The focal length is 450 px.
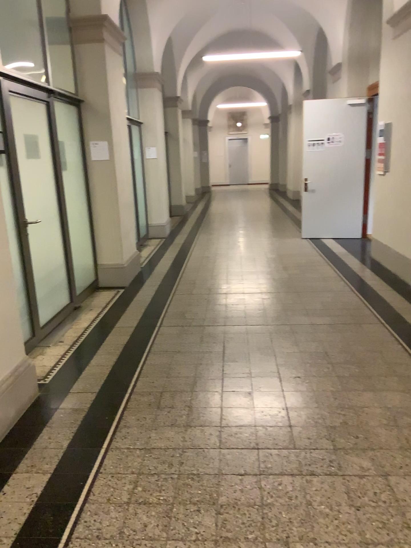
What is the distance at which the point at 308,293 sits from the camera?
4938 millimetres

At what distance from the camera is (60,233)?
4.50 meters

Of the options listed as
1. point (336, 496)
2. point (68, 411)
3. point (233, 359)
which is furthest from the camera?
point (233, 359)

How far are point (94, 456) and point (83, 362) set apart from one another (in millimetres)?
1213

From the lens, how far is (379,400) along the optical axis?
2.82 metres

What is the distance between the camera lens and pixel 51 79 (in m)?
4.33

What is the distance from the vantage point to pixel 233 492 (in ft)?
6.90

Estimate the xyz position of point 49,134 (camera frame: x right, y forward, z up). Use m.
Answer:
(-1.45, 4.23, 1.24)

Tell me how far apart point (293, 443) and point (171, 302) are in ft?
8.61

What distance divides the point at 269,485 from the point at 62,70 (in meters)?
4.26

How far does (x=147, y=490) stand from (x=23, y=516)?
55 centimetres

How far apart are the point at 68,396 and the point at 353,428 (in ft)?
5.89

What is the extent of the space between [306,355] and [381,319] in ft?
3.65

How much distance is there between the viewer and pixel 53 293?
4.32m

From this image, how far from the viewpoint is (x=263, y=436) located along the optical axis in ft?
8.23

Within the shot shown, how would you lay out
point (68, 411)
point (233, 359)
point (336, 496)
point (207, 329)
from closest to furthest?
point (336, 496) → point (68, 411) → point (233, 359) → point (207, 329)

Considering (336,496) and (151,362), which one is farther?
(151,362)

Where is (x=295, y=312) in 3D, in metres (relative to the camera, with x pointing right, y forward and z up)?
(0.88, 4.39, -0.43)

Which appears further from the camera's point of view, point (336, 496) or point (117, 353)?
point (117, 353)

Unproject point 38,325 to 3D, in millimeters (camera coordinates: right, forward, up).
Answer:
(-1442, 3939, -499)

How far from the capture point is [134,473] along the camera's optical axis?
88.6 inches

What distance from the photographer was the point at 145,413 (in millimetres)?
2787

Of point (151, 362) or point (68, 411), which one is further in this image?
point (151, 362)
